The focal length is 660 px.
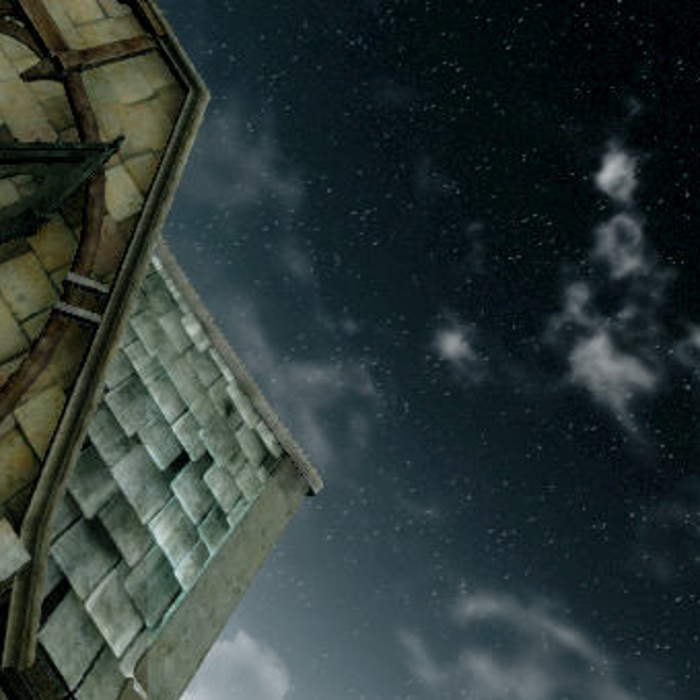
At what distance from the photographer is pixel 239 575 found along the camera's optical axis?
33.0 ft

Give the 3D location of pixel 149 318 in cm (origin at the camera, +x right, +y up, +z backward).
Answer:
(-335, 57, -1038)

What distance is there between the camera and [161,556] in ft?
29.7

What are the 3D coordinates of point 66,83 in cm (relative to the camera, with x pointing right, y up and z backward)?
(-401, 367, -829)

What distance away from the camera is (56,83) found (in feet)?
27.3

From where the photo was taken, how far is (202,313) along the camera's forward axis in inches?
449

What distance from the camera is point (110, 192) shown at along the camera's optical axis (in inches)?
337

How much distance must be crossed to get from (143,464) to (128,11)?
6.81 meters

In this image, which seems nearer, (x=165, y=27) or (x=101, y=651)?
(x=101, y=651)

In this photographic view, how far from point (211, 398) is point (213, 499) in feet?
5.28

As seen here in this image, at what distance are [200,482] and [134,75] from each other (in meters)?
6.17

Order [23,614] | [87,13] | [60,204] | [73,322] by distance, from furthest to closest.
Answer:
1. [87,13]
2. [73,322]
3. [60,204]
4. [23,614]

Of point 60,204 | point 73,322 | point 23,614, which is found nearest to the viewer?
point 23,614

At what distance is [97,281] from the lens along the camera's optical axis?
803cm

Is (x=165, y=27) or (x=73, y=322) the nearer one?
(x=73, y=322)

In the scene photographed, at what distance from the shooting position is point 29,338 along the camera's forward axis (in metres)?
7.58

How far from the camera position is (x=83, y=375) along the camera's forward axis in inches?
306

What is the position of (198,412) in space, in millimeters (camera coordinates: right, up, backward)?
(-2534, -899, -10563)

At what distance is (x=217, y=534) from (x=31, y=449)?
338 centimetres

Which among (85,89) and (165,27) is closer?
(85,89)

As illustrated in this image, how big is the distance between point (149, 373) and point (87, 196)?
295 centimetres

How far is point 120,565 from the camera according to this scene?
8493 mm

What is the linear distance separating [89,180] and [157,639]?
18.9 feet
